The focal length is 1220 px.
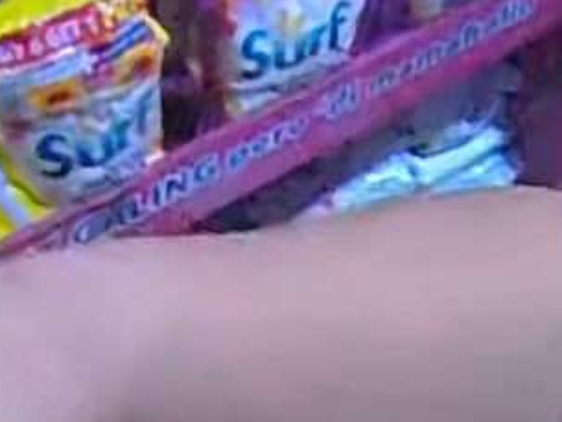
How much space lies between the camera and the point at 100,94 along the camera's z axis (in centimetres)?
49.9

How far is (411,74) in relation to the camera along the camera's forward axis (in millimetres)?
640

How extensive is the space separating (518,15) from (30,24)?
0.989ft

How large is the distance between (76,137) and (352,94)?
162 mm

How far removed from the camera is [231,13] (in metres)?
0.536

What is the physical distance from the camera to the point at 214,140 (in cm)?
57.4

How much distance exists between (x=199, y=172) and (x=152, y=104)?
58mm

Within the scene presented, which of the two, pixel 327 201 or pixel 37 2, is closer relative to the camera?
pixel 37 2

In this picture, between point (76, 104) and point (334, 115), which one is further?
point (334, 115)

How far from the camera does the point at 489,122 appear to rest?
30.34 inches

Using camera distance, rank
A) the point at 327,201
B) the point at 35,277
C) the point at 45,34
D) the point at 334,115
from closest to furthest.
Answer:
the point at 35,277
the point at 45,34
the point at 334,115
the point at 327,201

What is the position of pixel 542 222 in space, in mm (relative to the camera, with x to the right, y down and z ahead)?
(73, 3, 344)

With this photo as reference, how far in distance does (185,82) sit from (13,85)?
0.103 metres

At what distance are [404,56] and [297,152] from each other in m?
0.076

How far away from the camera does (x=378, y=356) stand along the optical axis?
1.001ft

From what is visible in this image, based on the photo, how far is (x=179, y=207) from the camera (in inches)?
22.88

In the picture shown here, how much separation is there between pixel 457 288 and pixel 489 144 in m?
0.482

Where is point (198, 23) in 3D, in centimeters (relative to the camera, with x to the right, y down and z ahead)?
(-3.7, -8.3, 53.8)

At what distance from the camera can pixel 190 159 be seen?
0.571m

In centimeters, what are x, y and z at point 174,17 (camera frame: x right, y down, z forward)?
(-4.7, -8.6, 53.8)

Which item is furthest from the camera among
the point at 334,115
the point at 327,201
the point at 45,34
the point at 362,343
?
the point at 327,201

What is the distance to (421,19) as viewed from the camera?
61.6 cm

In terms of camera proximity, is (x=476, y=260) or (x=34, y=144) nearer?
(x=476, y=260)
